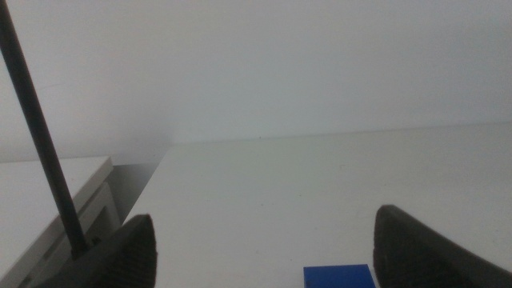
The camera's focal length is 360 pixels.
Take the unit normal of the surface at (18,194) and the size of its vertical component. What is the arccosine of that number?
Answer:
1 degree
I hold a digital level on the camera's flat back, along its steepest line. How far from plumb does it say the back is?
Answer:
24 degrees
